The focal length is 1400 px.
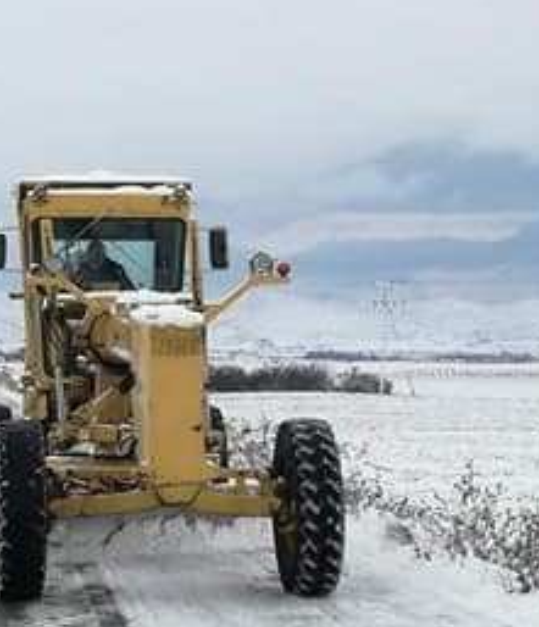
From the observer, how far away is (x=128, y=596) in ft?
32.3

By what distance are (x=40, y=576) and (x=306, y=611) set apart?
1.77m

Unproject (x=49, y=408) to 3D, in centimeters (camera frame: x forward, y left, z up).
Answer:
(1277, 200, -87)

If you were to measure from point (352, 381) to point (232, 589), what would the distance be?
192 feet

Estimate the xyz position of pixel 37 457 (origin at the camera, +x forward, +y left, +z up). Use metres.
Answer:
(9.54, 1.58, -0.98)

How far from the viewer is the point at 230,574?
11.1 m

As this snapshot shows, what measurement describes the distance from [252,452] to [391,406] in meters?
34.6

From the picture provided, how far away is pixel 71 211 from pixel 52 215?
0.18 meters

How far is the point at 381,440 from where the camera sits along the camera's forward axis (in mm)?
30700

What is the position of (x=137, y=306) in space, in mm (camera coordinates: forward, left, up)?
(10916, 1025, 52)

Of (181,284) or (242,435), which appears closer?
(181,284)

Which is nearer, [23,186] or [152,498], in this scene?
[152,498]

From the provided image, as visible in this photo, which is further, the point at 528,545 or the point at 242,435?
the point at 242,435

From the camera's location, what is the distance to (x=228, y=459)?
11.1 meters

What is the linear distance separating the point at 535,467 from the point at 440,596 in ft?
50.2

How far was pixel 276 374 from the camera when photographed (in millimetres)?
67177

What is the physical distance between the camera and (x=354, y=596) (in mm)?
10017

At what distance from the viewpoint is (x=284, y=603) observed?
31.7 feet

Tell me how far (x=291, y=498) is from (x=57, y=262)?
3755 millimetres

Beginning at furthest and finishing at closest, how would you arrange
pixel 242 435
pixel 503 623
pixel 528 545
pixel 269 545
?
pixel 242 435 → pixel 269 545 → pixel 528 545 → pixel 503 623

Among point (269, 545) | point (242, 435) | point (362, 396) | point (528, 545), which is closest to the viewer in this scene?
point (528, 545)

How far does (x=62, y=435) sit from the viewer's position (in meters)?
11.8

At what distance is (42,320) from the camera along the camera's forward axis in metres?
12.8
